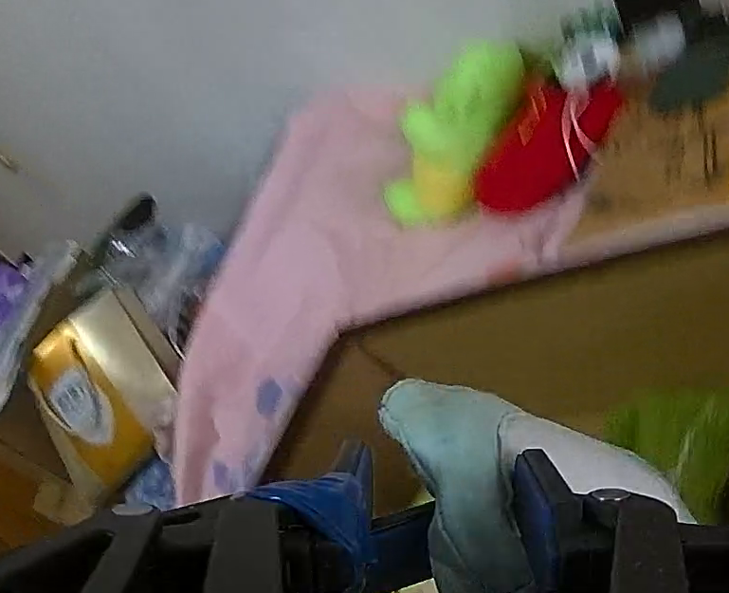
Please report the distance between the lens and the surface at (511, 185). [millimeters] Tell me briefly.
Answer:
The distance from the camera to the surface at (511, 185) is 546 mm.
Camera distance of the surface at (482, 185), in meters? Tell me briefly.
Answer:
In camera coordinates, the surface at (482, 185) has a depth of 0.567 m.
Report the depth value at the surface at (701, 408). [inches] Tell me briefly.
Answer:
The z-distance from the camera to the surface at (701, 408) is 10.6 in.
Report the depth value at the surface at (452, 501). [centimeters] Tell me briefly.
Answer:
Seen from the camera, the surface at (452, 501) lies at a depth of 12.6 cm.
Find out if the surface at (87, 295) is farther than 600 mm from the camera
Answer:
yes
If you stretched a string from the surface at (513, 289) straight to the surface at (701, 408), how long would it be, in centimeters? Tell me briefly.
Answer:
The estimated distance from the surface at (701, 408) to the surface at (513, 289) is 9.6 cm.
